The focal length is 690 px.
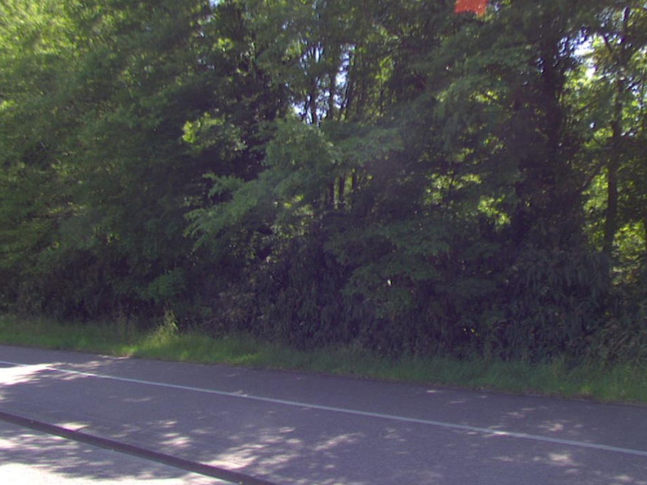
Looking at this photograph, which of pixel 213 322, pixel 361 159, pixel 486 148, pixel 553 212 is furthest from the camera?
pixel 213 322

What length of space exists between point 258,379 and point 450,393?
3451 mm

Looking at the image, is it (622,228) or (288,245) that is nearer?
(622,228)

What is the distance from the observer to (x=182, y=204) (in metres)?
16.8

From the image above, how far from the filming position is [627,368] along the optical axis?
10758 millimetres

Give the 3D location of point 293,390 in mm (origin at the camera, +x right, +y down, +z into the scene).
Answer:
(-443, 2135, 10071)

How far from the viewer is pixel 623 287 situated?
1237cm

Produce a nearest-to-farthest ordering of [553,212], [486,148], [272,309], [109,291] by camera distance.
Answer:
[486,148] → [553,212] → [272,309] → [109,291]

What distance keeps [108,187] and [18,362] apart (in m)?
5.85

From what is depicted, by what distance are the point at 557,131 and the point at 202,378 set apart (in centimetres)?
906

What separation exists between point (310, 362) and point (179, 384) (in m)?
2.56

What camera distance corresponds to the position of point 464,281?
12.0 meters

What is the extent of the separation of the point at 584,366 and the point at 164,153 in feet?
34.3

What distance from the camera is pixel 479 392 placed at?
923 cm

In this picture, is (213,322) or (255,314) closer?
(255,314)

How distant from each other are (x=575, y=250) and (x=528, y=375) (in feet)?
10.4

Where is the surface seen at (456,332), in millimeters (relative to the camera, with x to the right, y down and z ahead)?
(2481, 1634, 12716)

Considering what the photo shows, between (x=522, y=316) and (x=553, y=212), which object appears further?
(x=553, y=212)

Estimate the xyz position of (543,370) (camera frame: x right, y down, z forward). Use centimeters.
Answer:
(351, 198, 1085)

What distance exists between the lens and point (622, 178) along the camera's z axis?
1487 cm

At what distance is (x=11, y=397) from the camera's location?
1031 cm

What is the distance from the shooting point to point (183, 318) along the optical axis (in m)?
19.1

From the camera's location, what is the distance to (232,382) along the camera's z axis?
10.9 metres
